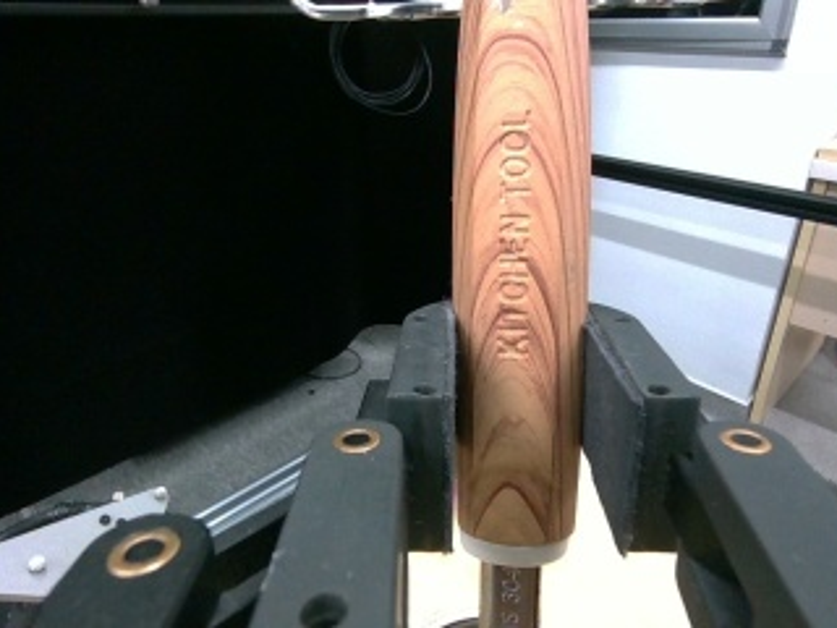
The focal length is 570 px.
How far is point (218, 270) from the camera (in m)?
1.302
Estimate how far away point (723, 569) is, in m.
0.065
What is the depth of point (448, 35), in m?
1.523
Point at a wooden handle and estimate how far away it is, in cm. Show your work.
Location: (524, 150)
Edge pixels: (453, 273), (587, 273)
Apparent size = 587 − 453 = 134 px
Real size ≈ 2.3 cm
Depth = focal length × real size ÷ apparent size = 570 × 2.3 ÷ 134 = 9.8 cm
